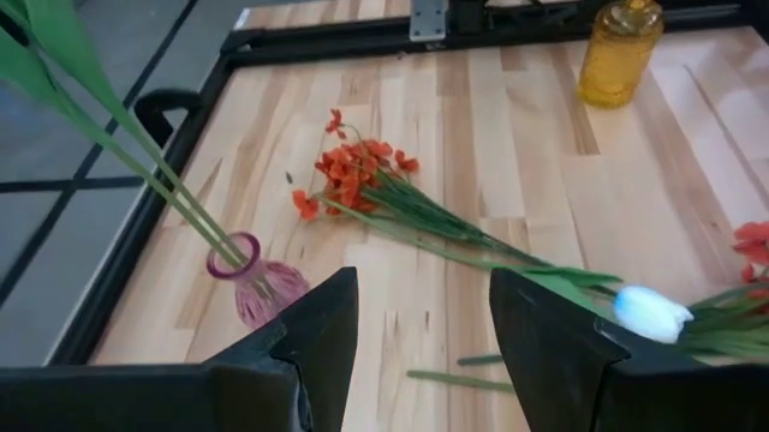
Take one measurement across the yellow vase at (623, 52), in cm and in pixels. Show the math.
Actual size ≈ 6.2 cm
Edge pixels: (588, 43), (647, 59)
Apparent size = √((647 - 588)² + (59 - 43)²) = 61 px
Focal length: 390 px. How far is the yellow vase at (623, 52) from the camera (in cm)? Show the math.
Depth = focal length · actual size / apparent size = 390 · 6.2 / 61 = 39.6 cm
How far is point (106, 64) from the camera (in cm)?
244.8
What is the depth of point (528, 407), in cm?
8.4
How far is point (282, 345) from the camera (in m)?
0.064
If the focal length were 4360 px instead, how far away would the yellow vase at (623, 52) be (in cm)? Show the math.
Depth = focal length · actual size / apparent size = 4360 · 6.2 / 61 = 443.1 cm
